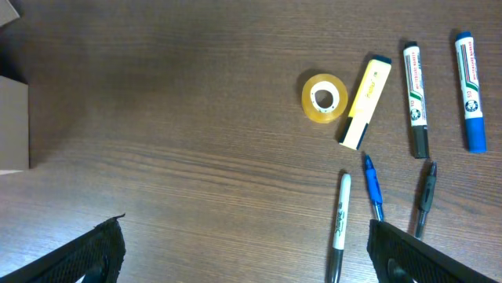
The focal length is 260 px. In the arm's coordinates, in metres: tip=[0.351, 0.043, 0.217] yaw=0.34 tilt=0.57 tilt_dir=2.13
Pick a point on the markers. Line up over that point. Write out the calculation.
Markers: pixel (414, 94)
Where the gripper would land: (275, 192)
Offset right in the picture ≈ 0.162 m
Offset up in the picture ≈ 0.114 m
Picture right, in the arm's axes = (cos(yaw), sin(yaw)) = (cos(0.34), sin(0.34)) = (0.943, 0.333)
Picture up, in the arm's axes = (-sin(yaw), cos(yaw)) = (-0.333, 0.943)
Move = offset right × picture right + offset up × picture up = 0.162 × (0.943, 0.333) + 0.114 × (-0.333, 0.943) = (0.115, 0.161) m
Goal = tip + move = (0.351, 0.043) + (0.115, 0.161) = (0.466, 0.204) m
Distance to move = √(0.115² + 0.161²) = 0.198 m
Lined up before moving (within 0.02 m)? 0.198 ≥ 0.02, so no
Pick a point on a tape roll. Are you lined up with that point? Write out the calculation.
Tape roll: pixel (325, 98)
Where the gripper would land: (275, 192)
Offset right in the picture ≈ 0.064 m
Offset up in the picture ≈ 0.117 m
Picture right, in the arm's axes = (cos(yaw), sin(yaw)) = (cos(0.34), sin(0.34)) = (0.943, 0.333)
Picture up, in the arm's axes = (-sin(yaw), cos(yaw)) = (-0.333, 0.943)
Move = offset right × picture right + offset up × picture up = 0.064 × (0.943, 0.333) + 0.117 × (-0.333, 0.943) = (0.021, 0.132) m
Goal = tip + move = (0.351, 0.043) + (0.021, 0.132) = (0.372, 0.175) m
Distance to move = √(0.021² + 0.132²) = 0.134 m
Lined up (within 0.02 m)? 0.134 ≥ 0.02, so no
